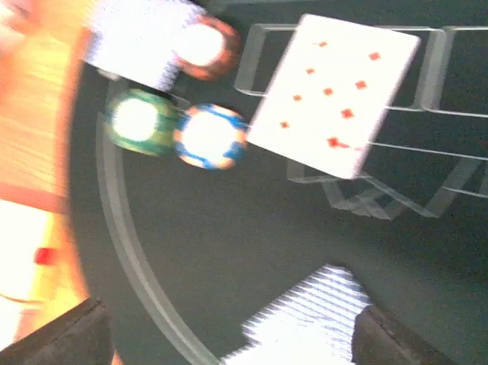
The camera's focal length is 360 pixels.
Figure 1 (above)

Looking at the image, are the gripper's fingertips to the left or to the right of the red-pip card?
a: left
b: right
a
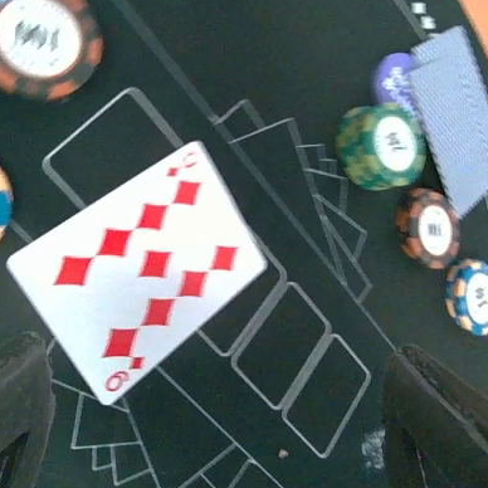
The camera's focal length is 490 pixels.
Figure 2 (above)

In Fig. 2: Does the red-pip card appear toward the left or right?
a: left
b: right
a
